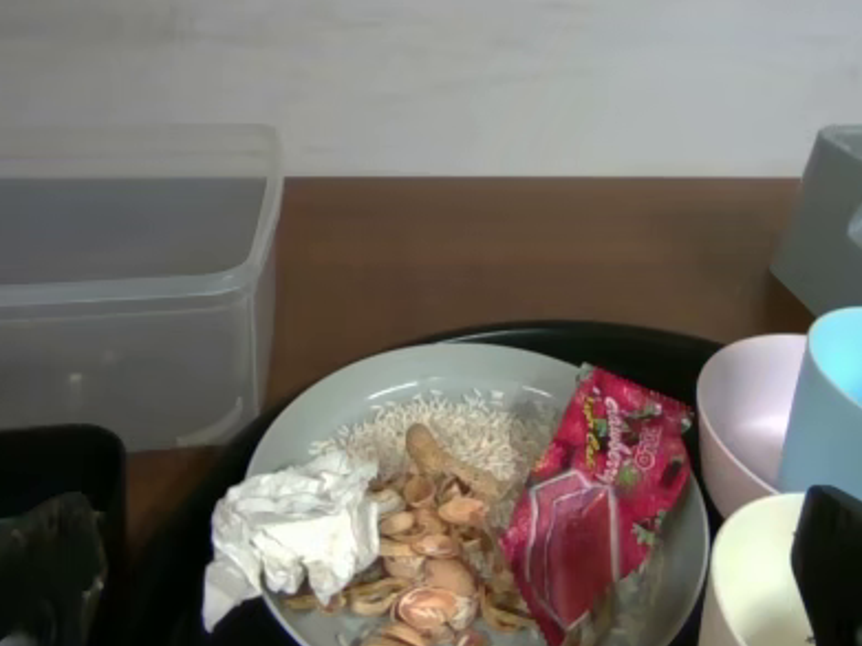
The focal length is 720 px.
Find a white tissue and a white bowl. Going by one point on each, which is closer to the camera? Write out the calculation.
White tissue: pixel (298, 517), depth ≈ 25.0 cm
White bowl: pixel (752, 369), depth ≈ 33.2 cm
Comparison: 25.0 < 33.2
Answer: white tissue
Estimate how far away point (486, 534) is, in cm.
26.6
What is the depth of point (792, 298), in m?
0.471
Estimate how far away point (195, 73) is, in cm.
56.8
